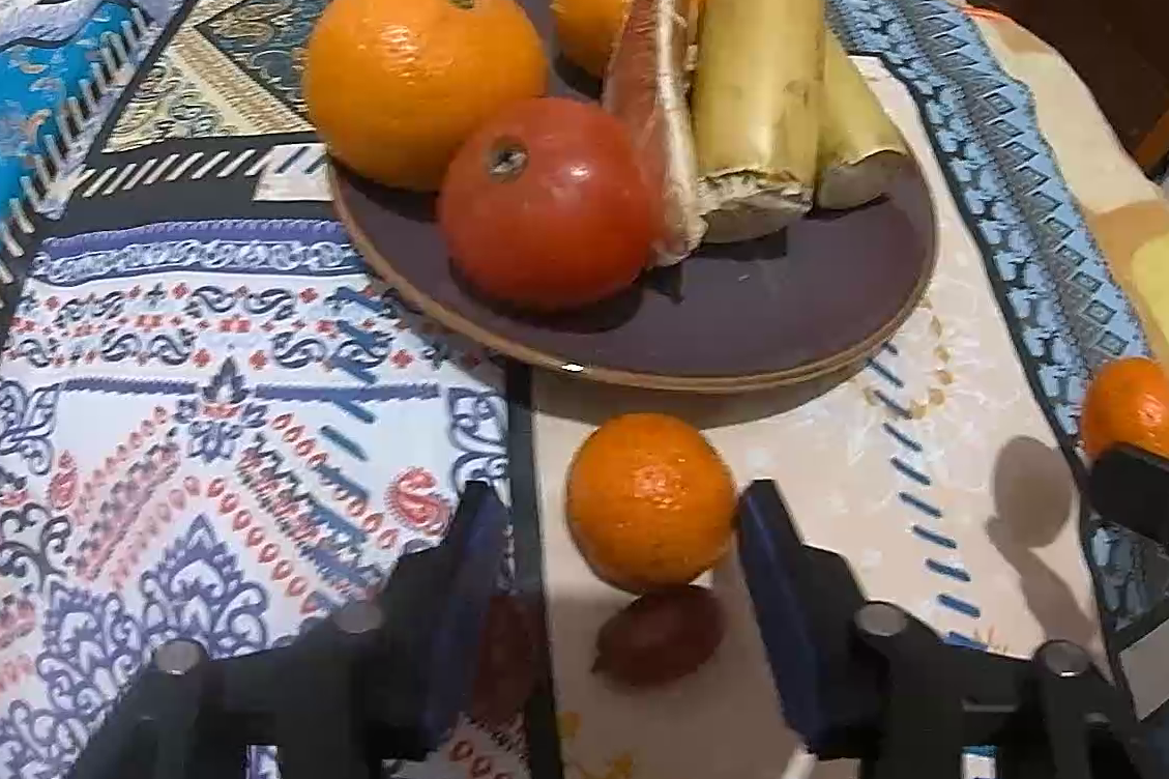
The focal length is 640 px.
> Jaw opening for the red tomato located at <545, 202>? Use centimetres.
4.3 centimetres.
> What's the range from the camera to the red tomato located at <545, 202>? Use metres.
0.123 metres.
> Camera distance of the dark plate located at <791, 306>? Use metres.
0.171 metres.
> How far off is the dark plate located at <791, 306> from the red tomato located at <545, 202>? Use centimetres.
8.0 centimetres.
